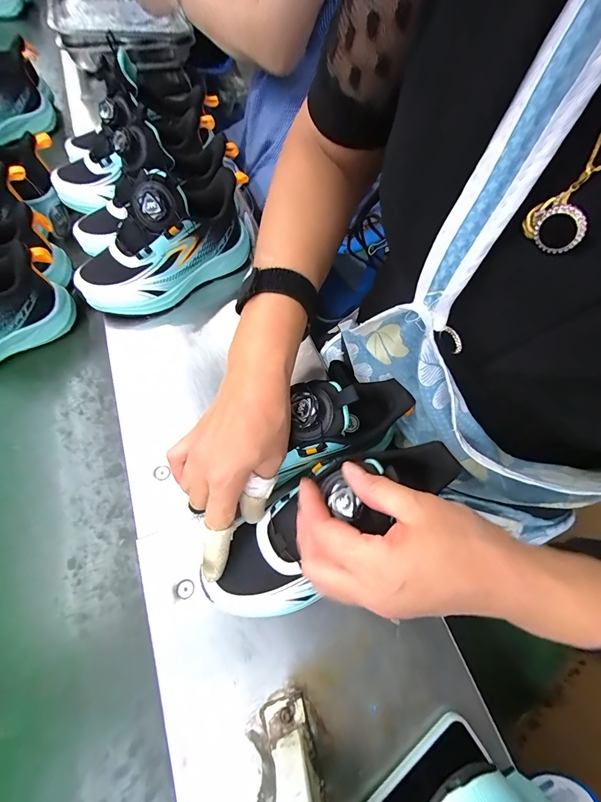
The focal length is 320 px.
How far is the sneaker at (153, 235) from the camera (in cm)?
38.7
